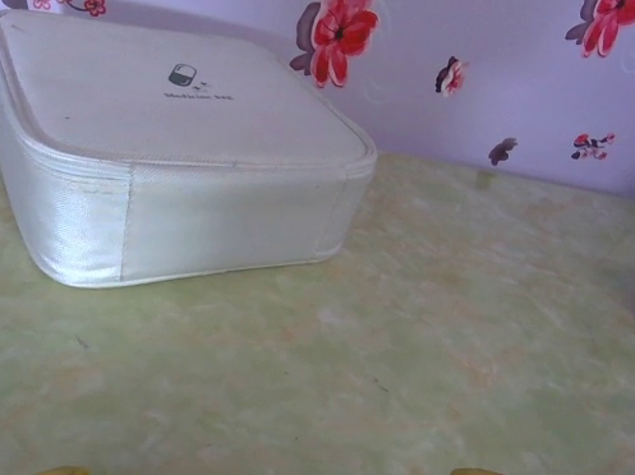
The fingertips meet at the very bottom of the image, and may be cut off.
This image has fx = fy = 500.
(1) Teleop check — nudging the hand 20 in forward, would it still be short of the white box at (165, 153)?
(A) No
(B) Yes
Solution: A
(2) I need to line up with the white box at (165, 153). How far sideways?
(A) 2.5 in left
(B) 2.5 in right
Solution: A
